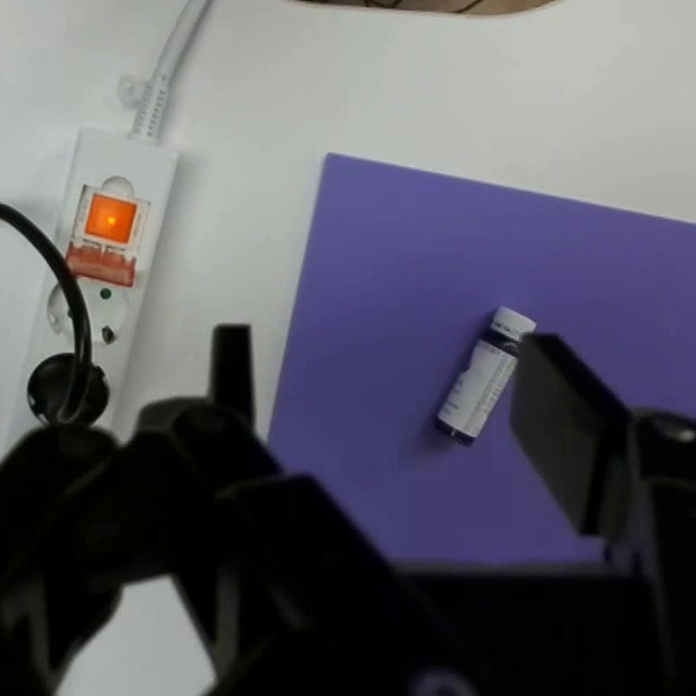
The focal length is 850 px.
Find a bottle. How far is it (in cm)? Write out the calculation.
Pixel: (481, 382)
Edge pixels: (451, 435), (519, 314)
Size in the image = √((519 - 451)² + (435 - 314)²) = 139 px
Actual size ≈ 7.7 cm
Depth = focal length · actual size / size in the image = 850 · 7.7 / 139 = 47.1 cm
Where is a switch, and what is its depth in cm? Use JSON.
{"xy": [111, 220], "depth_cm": 42.5}
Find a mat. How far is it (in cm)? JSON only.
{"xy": [394, 292], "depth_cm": 47.6}
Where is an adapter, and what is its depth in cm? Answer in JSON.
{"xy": [115, 330], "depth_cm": 43.1}
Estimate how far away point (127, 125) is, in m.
0.44
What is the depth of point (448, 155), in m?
0.47
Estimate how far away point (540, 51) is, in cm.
46.9
